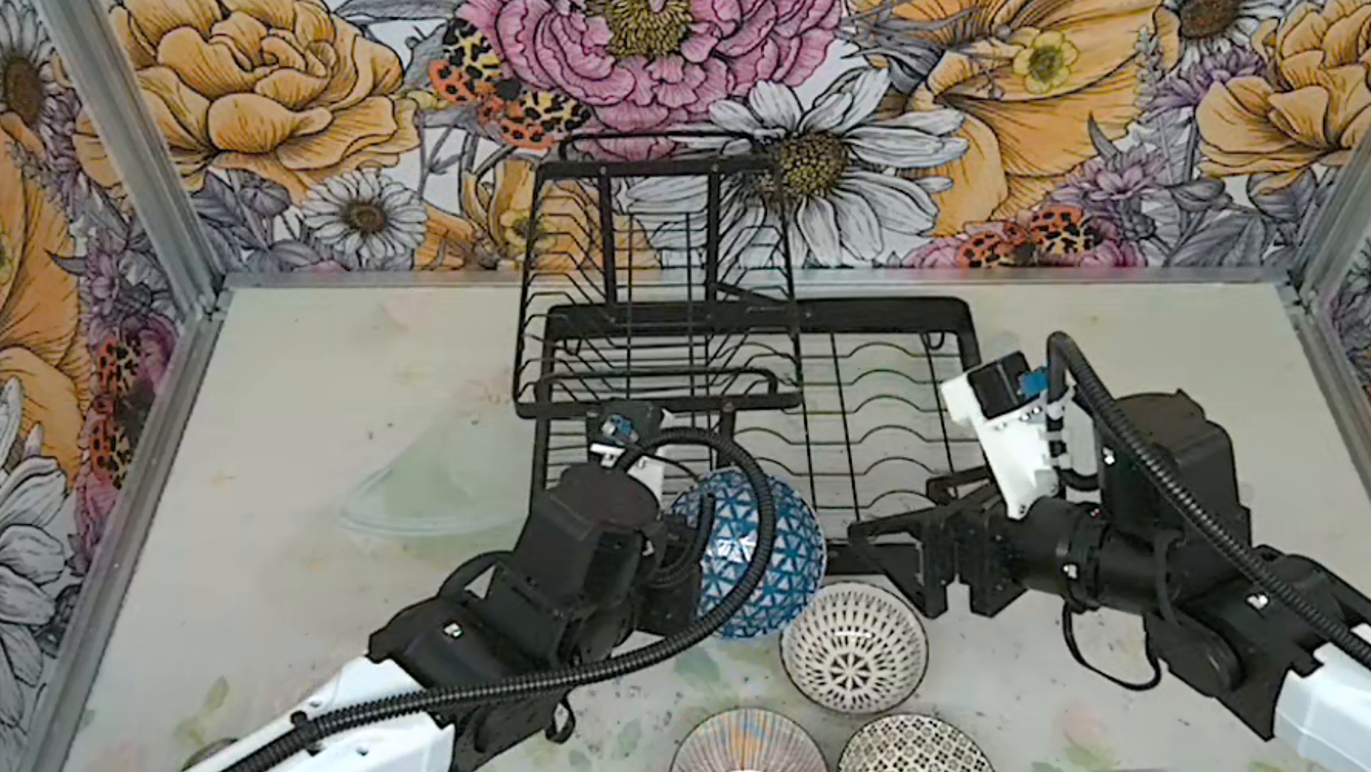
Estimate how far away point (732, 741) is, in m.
0.870
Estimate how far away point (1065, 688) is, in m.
0.950
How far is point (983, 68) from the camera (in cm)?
109.1
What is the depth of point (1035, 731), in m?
0.925
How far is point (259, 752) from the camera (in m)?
0.502
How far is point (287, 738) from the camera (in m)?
0.512
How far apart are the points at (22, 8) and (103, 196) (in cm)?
18.6
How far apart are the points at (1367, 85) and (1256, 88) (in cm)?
10.3
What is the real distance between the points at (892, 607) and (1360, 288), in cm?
65.8
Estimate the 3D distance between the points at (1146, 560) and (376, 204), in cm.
86.3
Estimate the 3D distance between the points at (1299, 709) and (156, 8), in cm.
103.0
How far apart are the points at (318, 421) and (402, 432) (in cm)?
8.1
